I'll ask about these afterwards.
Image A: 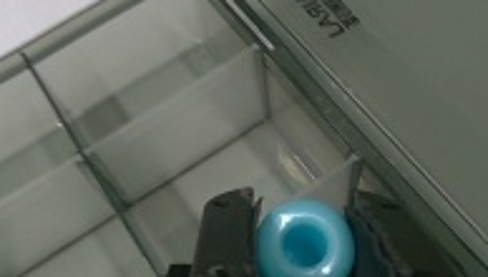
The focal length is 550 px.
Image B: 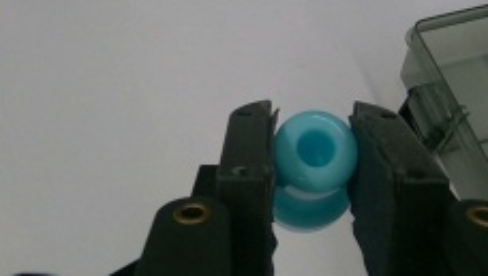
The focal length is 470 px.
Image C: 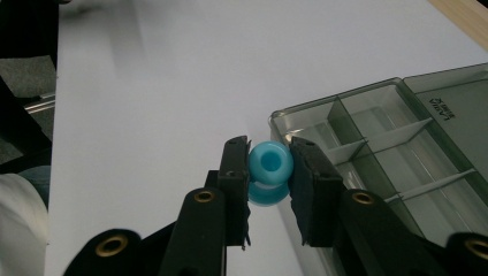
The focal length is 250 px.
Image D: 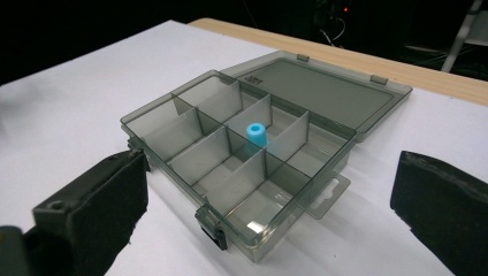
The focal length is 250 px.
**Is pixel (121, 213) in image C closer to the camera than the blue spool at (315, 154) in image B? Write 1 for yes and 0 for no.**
0

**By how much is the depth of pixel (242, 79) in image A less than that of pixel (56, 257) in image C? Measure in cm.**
3.1 centimeters

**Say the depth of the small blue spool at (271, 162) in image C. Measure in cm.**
~9.6 centimeters

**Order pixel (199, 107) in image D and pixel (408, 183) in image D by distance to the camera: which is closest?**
Pixel (408, 183) in image D

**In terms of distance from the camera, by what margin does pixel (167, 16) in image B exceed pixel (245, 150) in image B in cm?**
~19.4 centimeters

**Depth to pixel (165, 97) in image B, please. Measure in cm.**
~25.2 centimeters

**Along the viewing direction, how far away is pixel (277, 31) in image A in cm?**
~19.9 centimeters

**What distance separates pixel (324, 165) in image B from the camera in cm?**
~9.3 centimeters

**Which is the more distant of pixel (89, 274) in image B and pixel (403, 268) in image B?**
Pixel (89, 274) in image B

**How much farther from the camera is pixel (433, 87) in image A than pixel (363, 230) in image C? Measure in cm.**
14.0 centimeters

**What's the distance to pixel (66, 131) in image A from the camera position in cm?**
~21.2 centimeters

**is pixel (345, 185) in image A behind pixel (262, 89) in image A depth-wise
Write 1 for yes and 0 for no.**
0

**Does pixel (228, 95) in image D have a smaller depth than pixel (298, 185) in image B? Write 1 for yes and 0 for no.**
0

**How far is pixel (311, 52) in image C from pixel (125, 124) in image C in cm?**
~23.4 centimeters

